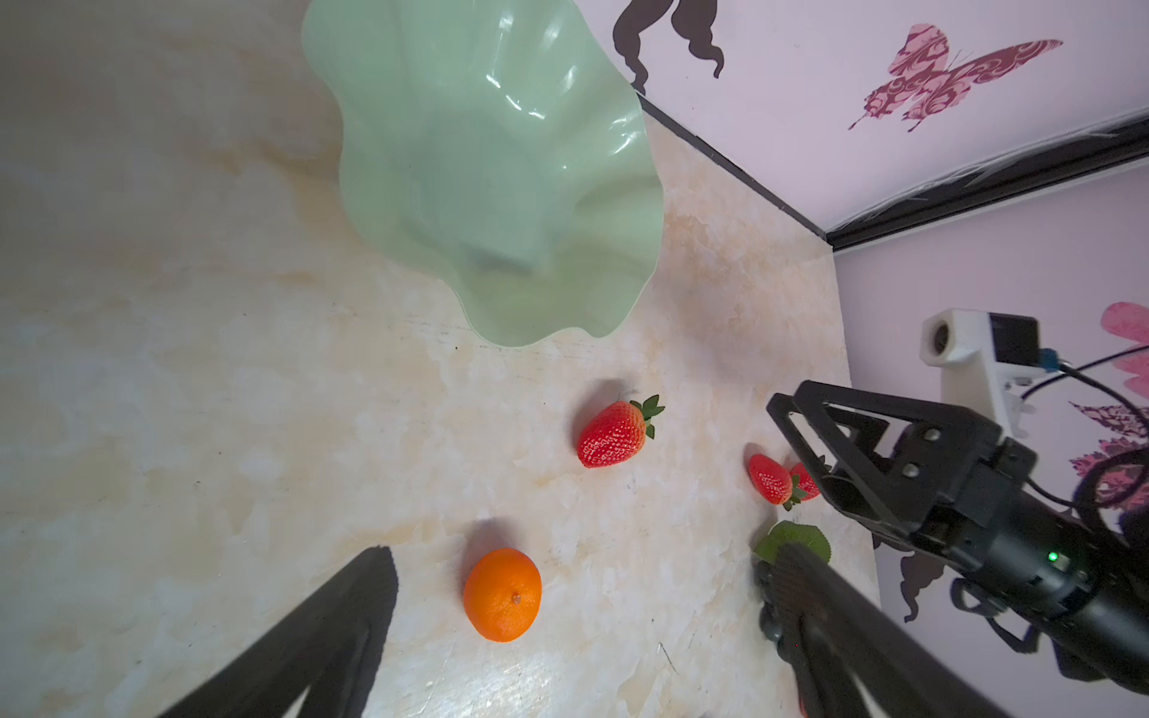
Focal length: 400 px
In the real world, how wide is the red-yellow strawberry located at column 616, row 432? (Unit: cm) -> Approx. 3.8 cm.
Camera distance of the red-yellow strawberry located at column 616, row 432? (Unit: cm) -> Approx. 29.1 cm.
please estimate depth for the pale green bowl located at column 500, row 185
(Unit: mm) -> Approx. 292 mm.
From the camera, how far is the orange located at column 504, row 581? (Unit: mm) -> Approx. 219 mm.
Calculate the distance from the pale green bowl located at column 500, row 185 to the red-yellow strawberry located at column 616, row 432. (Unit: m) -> Approx. 0.187 m.
